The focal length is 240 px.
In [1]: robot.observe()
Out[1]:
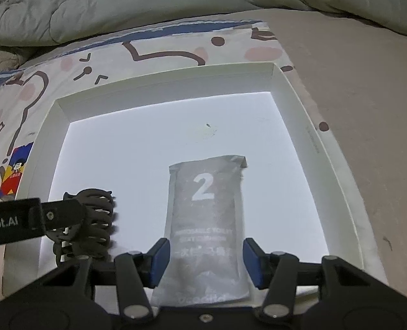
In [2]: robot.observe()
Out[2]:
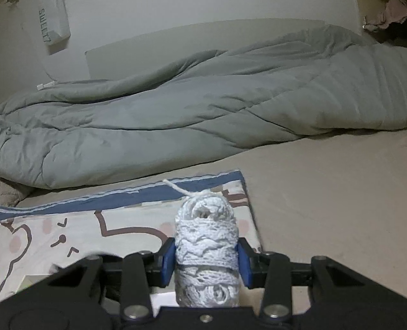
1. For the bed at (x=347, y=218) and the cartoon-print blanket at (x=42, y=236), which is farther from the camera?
The cartoon-print blanket
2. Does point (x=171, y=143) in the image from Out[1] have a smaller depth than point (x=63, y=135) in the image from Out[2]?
Yep
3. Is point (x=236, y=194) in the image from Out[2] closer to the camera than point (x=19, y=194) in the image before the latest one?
Nope
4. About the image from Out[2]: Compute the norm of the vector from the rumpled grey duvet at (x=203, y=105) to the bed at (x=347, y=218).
17.0in
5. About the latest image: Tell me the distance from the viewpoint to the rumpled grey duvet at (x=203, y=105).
23.9in
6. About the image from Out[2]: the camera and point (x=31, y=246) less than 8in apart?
Nope
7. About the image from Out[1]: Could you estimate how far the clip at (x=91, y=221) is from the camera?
7.7in
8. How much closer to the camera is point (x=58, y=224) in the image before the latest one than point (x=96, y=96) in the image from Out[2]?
26.4in
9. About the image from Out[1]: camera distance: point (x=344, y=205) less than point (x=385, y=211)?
Yep
